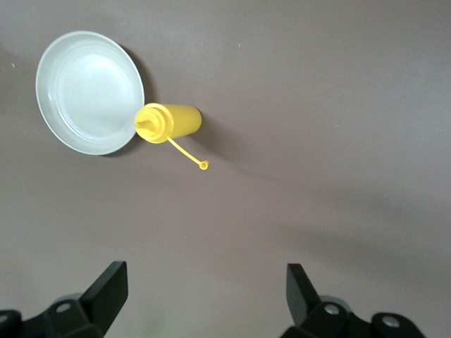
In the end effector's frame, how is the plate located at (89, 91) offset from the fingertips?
left by 223 mm, up by 160 mm and forward by 327 mm
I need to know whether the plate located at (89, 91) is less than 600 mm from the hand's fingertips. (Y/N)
Y
